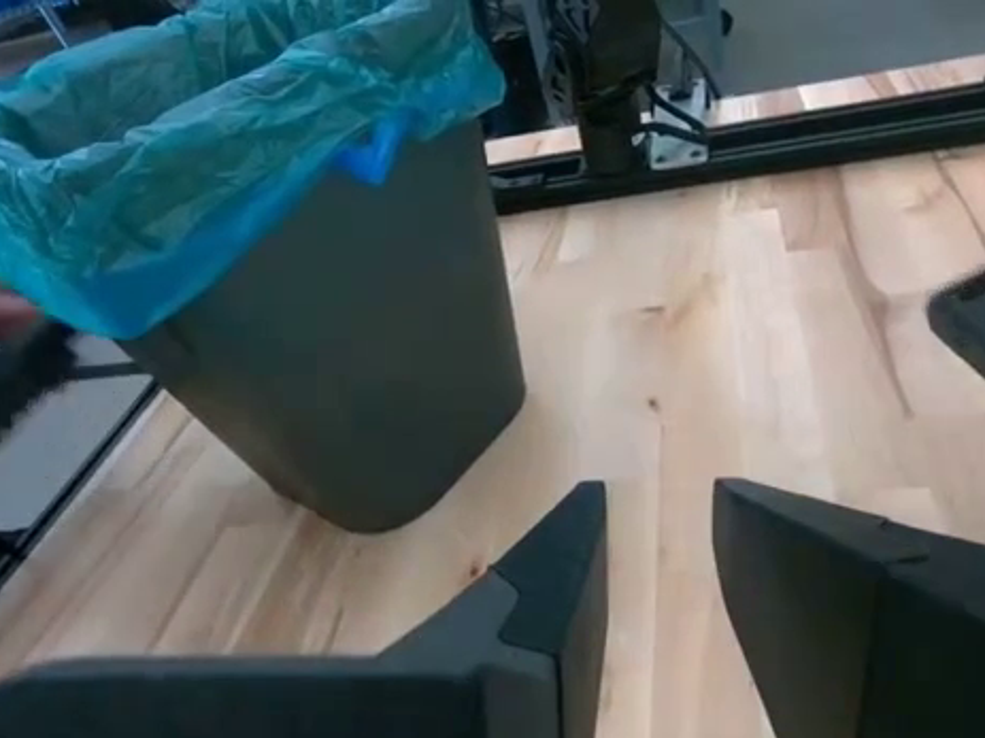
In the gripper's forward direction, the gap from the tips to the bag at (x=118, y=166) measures 12.8 centimeters.
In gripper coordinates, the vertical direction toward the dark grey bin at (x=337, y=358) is down.
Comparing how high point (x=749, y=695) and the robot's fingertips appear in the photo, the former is lower.
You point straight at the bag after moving 15.9 centimeters left and 4.6 centimeters up.
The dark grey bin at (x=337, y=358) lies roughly 23.6 centimeters from the fingertips.
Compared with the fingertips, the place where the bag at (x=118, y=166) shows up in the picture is higher.
